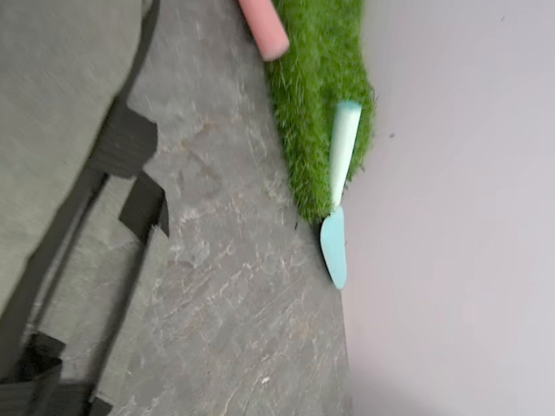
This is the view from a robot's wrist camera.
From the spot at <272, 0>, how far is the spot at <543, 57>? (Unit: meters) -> About 0.30 m apart.
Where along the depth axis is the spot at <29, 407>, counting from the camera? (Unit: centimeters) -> The depth is 20 cm.
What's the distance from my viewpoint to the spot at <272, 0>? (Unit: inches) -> It's about 16 in away.
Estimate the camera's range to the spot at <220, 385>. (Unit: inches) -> Somewhere near 13 in.
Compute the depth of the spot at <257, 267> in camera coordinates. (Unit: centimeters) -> 40 cm or so.
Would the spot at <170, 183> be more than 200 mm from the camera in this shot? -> yes
